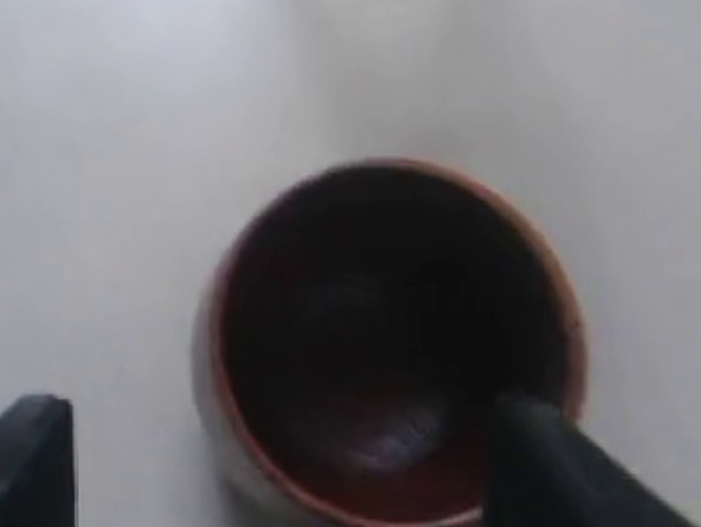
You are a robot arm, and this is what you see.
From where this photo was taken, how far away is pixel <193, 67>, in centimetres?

around 26.0cm

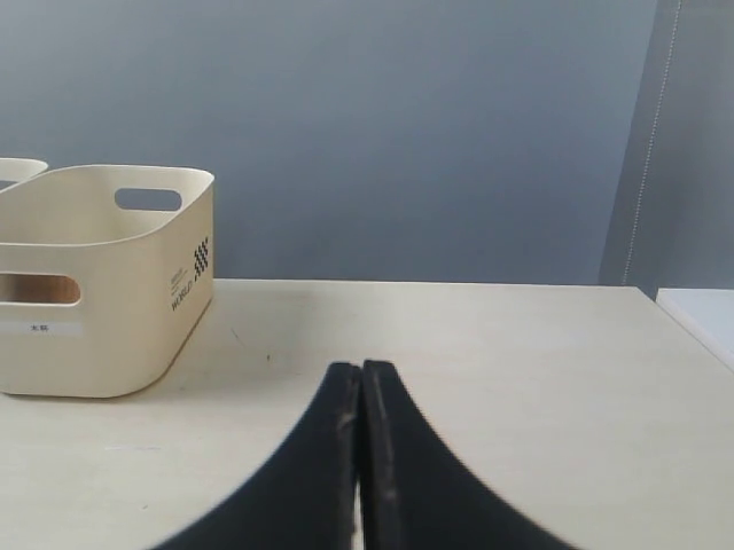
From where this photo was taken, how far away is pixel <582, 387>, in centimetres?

around 50.7cm

